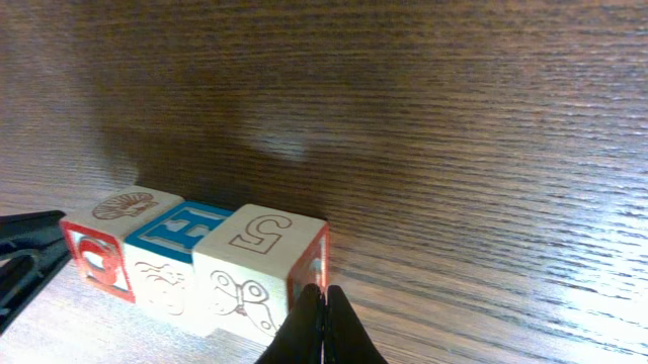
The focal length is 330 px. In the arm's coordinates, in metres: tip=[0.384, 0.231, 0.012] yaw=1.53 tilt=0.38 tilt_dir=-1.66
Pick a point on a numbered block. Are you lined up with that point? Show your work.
Numbered block: at (259, 265)
Spot straight below the gripper: (343, 261)
Offset right in the image ≈ -0.014 m
Offset up in the image ≈ 0.014 m
Image right, in the arm's axes = (cos(yaw), sin(yaw)) = (cos(1.53), sin(1.53)) = (0.041, 0.999)
Image up, in the arm's axes = (-sin(yaw), cos(yaw)) = (-0.999, 0.041)
Move = offset right × image right + offset up × image up = -0.014 × (0.041, 0.999) + 0.014 × (-0.999, 0.041) = (-0.015, -0.013) m
Goal = tip + move = (0.384, 0.231) + (-0.015, -0.013) = (0.369, 0.218) m
Distance to move = √((-0.015)² + (-0.013)²) = 0.01985 m
Lined up (within 0.02 m)? 0.01985 < 0.02, so yes
